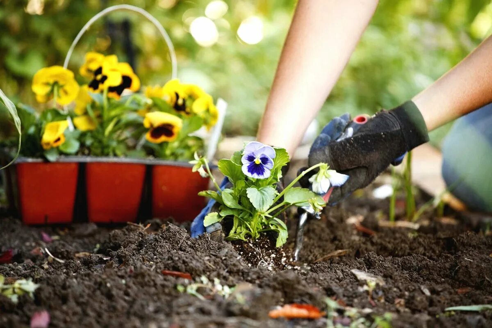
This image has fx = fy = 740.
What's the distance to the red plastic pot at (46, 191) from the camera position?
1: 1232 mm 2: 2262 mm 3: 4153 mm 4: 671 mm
1
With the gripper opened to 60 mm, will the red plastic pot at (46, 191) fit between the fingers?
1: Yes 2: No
2
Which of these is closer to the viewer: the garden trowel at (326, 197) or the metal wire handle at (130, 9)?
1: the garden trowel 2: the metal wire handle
1
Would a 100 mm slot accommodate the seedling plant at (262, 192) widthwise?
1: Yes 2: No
2
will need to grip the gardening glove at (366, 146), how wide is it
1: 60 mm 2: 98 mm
2
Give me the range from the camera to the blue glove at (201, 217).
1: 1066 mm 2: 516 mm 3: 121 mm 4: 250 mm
1
